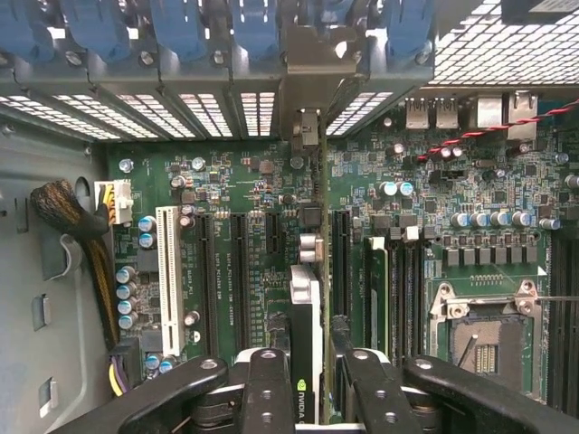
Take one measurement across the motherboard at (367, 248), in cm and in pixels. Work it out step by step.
Physical span ≈ 27.7 cm
Opposite edges: (113, 235), (551, 259)
Span in the image = sqrt((551 - 113)^2 + (259 - 235)^2) = 439 px
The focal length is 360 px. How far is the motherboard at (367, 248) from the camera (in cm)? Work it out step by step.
Distance from the camera = focal length * physical span / span in the image = 360 * 27.7 / 439 = 22.7 cm
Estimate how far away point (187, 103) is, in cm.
12.7
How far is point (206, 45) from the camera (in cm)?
10.0
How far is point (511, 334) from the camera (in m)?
0.230
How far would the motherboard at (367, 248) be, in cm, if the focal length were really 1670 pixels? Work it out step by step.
Distance from the camera = focal length * physical span / span in the image = 1670 * 27.7 / 439 = 105.4 cm
